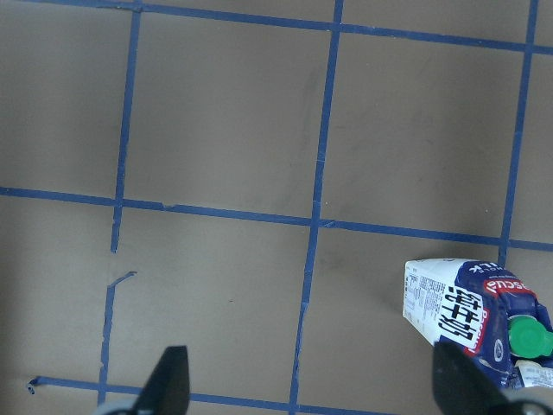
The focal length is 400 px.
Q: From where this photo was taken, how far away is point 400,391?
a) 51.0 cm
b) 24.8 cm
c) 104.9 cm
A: a
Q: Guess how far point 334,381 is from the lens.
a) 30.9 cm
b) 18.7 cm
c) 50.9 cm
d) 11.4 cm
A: c
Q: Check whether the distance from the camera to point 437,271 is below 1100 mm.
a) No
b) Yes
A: b
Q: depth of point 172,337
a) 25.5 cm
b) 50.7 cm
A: b
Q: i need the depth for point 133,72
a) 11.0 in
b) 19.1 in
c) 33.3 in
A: b
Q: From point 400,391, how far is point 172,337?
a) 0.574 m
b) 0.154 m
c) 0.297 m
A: c
